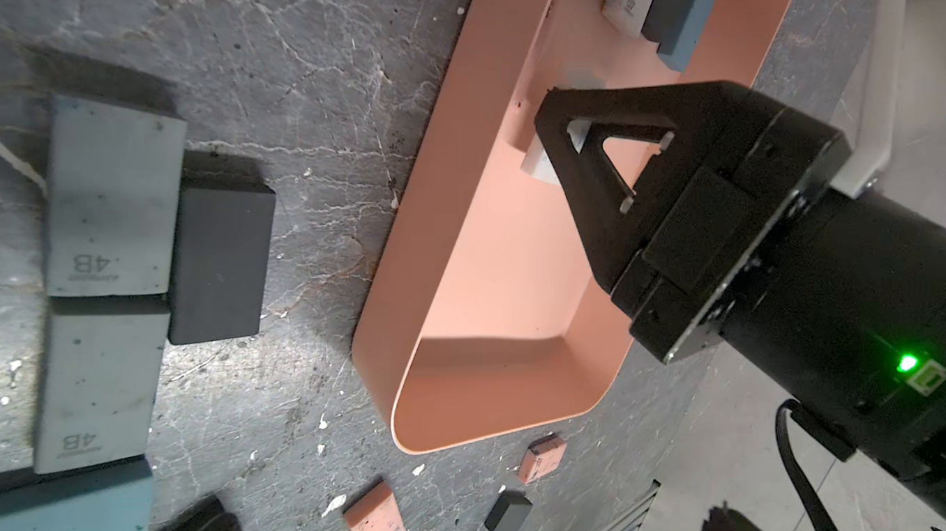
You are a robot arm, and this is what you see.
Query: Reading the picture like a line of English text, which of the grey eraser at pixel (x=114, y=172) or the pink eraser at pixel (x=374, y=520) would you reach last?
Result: the pink eraser
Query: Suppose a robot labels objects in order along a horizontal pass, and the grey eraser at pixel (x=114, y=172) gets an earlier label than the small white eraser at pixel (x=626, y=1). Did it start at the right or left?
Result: left
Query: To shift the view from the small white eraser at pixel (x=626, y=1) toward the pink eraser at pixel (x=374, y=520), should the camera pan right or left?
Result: left
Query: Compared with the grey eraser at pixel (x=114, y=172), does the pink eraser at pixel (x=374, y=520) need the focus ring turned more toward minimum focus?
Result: no
